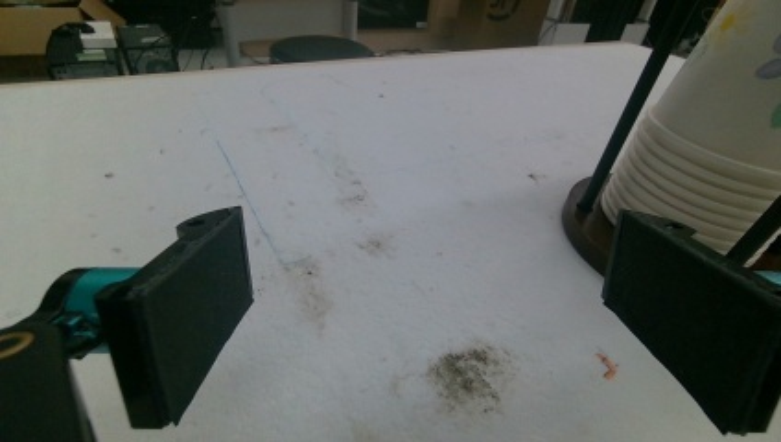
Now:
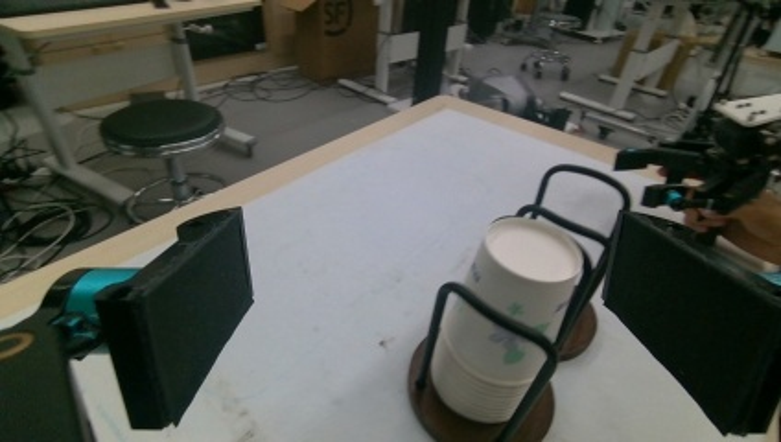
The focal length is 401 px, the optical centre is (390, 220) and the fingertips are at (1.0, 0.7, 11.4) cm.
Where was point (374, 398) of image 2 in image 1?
[519, 215]
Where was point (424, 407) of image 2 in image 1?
[587, 228]
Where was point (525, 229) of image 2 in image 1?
out of view
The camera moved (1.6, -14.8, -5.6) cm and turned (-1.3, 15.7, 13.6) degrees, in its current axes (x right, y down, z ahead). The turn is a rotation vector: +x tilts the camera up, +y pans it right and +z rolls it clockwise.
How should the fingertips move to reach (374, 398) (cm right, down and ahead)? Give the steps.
In image 1: (519, 215)
Lens distortion: small
With the camera's turn undone = (519, 215) rotated by (1.3, -15.7, -13.6) degrees = (400, 190)
Shift in y = 190 − 398 = -208 px
Pixels from centre = 190 − 220 = -30 px
Depth = (focal length × move down − pixels from centre × move ahead) ÷ shift = (401 × (-14.8) − (-30) × (-5.6)) ÷ (-208) = (-5934.8 − 168) ÷ (-208) = -6102.8 ÷ (-208) = 29.3 cm
Right of the camera = (x − centre x) × depth ÷ focal length = (374 − 390) × 29.3 ÷ 401 = -1.2 cm
Down from the camera = (y − centre y) × depth ÷ focal length = (398 − 220) × 29.3 ÷ 401 = 13.0 cm
Offset = (right, down, depth) − fingertips = (-1.2, 13.0, 29.3) − (1.0, 0.7, 11.4) = (-2.2, 12.3, 17.9) cm
Between the fingers? no
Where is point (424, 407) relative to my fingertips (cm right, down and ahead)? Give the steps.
In image 1: (587, 228)
Lens distortion: small
With the camera's turn undone = (587, 228) rotated by (1.3, -15.7, -13.6) degrees = (461, 188)
Shift in y = 188 − 407 = -219 px
Pixels from centre = 188 − 220 = -32 px
Depth = (focal length × move down − pixels from centre × move ahead) ÷ shift = (401 × (-14.8) − (-32) × (-5.6)) ÷ (-219) = (-5934.8 − 179.2) ÷ (-219) = -6114 ÷ (-219) = 27.9 cm
Right of the camera = (x − centre x) × depth ÷ focal length = (424 − 390) × 27.9 ÷ 401 = 2.4 cm
Down from the camera = (y − centre y) × depth ÷ focal length = (407 − 220) × 27.9 ÷ 401 = 13.0 cm
Offset = (right, down, depth) − fingertips = (2.4, 13.0, 27.9) − (1.0, 0.7, 11.4) = (1.4, 12.3, 16.5) cm
Between the fingers? no
